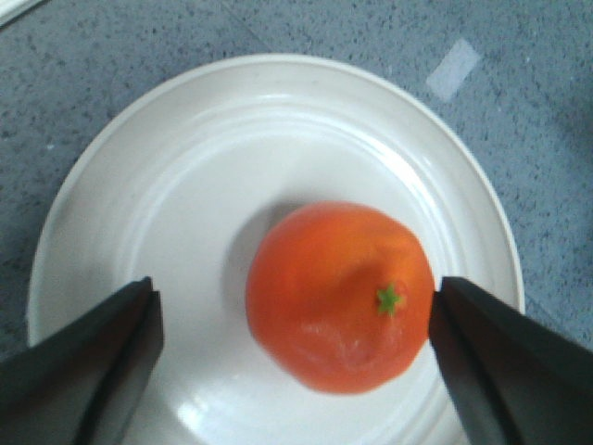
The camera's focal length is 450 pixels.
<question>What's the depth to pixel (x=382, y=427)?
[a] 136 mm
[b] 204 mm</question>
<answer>[b]</answer>
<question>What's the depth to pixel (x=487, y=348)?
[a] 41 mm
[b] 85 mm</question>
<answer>[b]</answer>
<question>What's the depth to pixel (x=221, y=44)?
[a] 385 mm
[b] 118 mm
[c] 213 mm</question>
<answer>[c]</answer>
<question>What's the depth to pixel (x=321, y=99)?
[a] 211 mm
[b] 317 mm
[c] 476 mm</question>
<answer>[a]</answer>
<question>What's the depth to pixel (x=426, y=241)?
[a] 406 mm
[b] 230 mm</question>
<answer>[b]</answer>
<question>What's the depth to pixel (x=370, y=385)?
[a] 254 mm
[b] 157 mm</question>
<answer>[b]</answer>
